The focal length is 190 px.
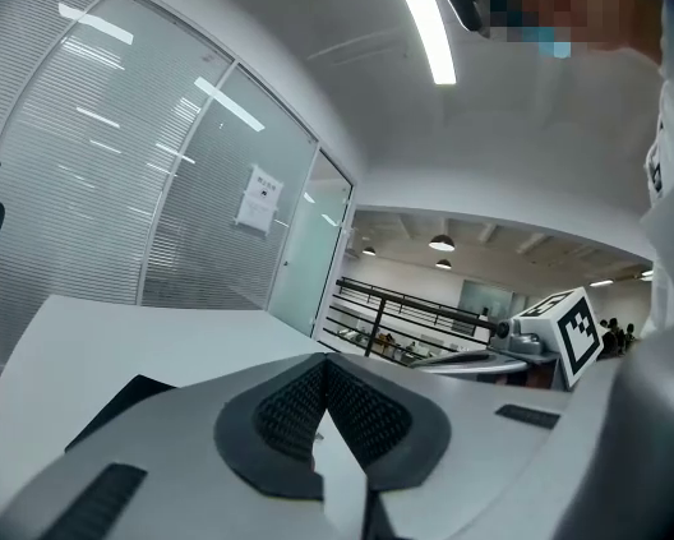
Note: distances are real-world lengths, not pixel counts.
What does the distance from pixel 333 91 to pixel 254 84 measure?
1.148 meters

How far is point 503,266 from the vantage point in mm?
4423

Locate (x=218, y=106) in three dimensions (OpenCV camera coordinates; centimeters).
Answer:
(-78.6, -109.9, 90.1)

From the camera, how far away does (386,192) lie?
243.6 cm

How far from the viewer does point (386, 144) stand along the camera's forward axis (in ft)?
8.358

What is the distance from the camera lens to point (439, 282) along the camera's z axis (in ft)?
17.117

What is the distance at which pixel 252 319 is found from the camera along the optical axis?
0.877m

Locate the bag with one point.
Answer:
(120, 402)

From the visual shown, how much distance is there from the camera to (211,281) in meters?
1.218

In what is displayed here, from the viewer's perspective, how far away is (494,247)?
15.158 ft

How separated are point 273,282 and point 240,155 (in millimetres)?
1116

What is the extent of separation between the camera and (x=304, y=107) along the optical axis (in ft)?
4.882

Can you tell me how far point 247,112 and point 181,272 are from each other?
1243mm

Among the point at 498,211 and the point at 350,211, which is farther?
the point at 350,211

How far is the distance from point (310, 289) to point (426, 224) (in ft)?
13.017

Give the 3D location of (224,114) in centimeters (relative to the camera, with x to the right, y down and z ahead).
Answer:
(-76.5, -106.4, 95.2)

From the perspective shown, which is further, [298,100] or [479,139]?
[479,139]

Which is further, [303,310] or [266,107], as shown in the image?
[303,310]
